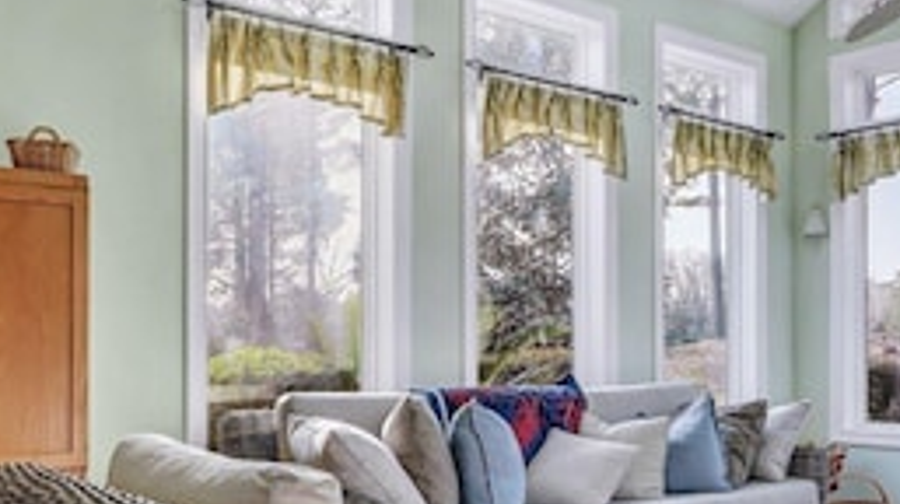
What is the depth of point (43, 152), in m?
3.156
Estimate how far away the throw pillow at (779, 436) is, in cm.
475.4
